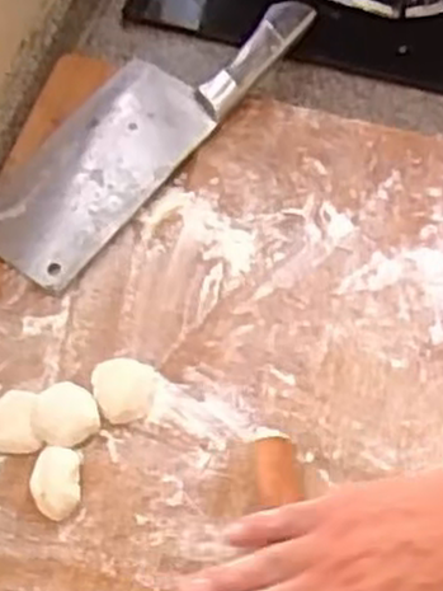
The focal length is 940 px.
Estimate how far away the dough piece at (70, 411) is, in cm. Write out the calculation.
Edges: (31, 415), (100, 415)
Physical span ≈ 4.2 cm
Apparent span = 100 - 31 = 69 px
Distance = focal length * physical span / apparent span = 940 * 4.2 / 69 = 57.2 cm
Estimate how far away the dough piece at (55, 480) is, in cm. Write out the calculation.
Edges: (55, 446), (55, 523)
Physical span ≈ 4.5 cm
Apparent span = 523 - 446 = 77 px
Distance = focal length * physical span / apparent span = 940 * 4.5 / 77 = 54.9 cm
